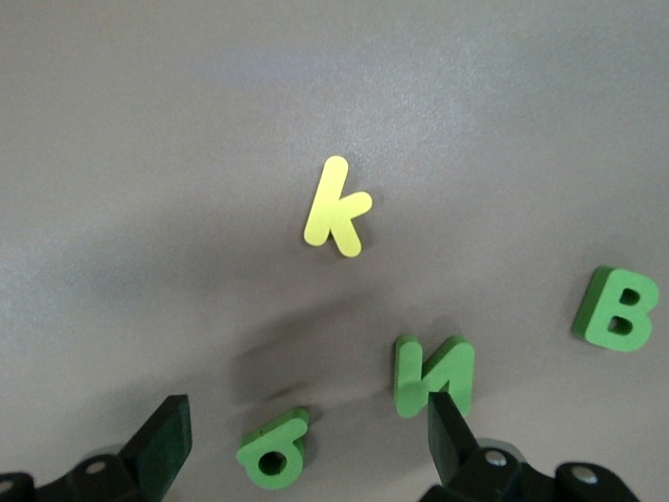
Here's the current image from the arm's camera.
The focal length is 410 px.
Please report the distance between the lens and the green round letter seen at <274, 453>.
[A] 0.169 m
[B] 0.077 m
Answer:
[A] 0.169 m
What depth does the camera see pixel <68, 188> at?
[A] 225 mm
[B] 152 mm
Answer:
[B] 152 mm
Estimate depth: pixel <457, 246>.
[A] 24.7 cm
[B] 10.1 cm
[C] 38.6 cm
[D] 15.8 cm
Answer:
[D] 15.8 cm
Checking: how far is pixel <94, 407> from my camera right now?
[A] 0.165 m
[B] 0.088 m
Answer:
[A] 0.165 m
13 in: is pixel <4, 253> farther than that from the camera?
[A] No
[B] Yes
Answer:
[A] No
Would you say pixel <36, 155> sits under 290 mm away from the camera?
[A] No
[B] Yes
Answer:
[B] Yes
